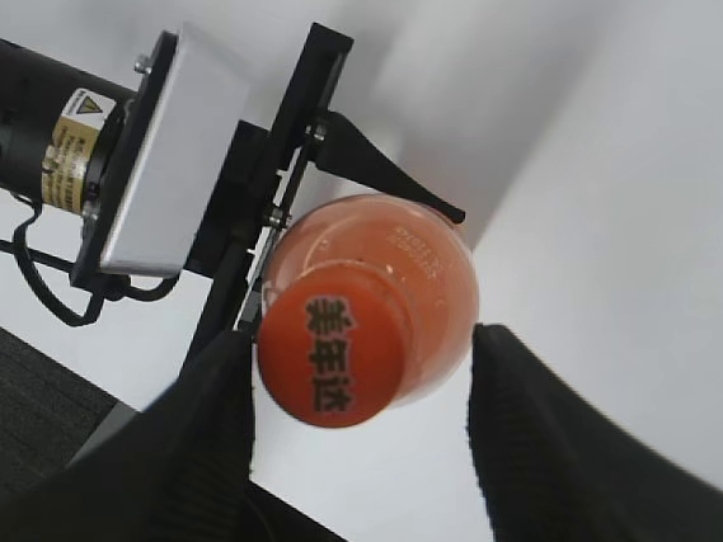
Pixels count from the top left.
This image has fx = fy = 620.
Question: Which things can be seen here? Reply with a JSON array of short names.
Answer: ["orange bottle", "orange cap", "gripper fingers", "black mechanical parts", "pale block", "black cable", "warning label"]

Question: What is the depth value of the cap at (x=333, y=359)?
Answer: 11.7 cm.

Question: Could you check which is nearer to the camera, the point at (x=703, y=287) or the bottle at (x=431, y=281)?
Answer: The bottle at (x=431, y=281).

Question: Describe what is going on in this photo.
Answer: An orange bottle is seen from above, with Chinese characters on its orange cap. Two dark, blurry gripper fingers reach in from the bottom edge on either side of it. Black mechanical parts with a pale block and a warning label fill the upper left, over a plain pale surface.

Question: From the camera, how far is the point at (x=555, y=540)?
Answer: 7.7 cm.

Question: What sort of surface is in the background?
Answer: A plain, pale surface

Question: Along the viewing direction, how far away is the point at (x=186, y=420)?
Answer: 8.6 cm.

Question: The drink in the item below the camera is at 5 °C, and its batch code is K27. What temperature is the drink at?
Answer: 5 °C

